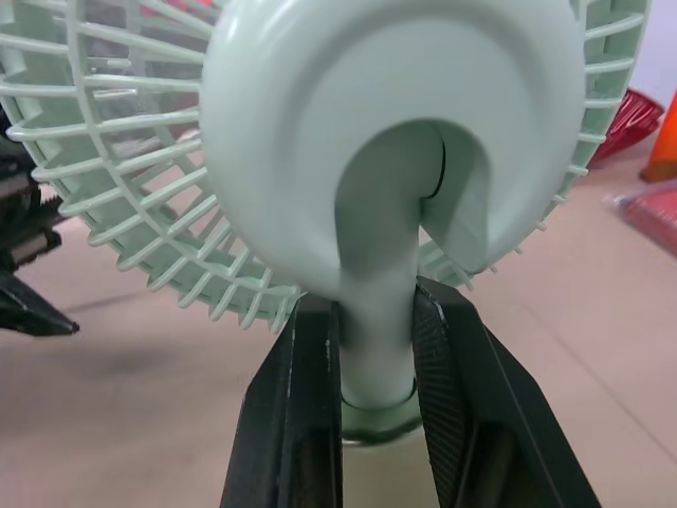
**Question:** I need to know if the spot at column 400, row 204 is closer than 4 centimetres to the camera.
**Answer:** nope

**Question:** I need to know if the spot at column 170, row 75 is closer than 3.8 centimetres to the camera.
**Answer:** nope

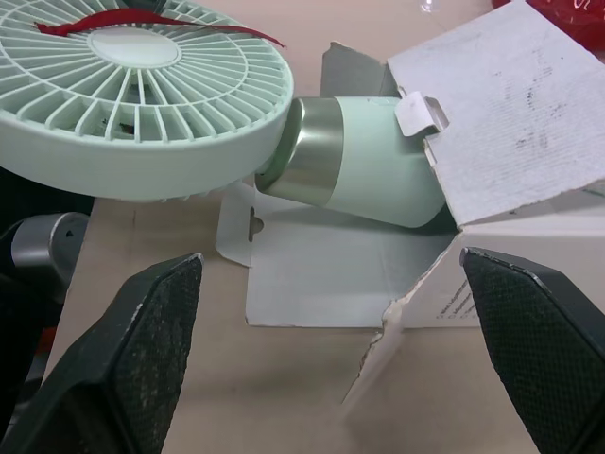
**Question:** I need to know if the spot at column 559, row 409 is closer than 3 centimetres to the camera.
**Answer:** nope

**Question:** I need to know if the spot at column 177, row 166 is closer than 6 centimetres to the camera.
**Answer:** nope

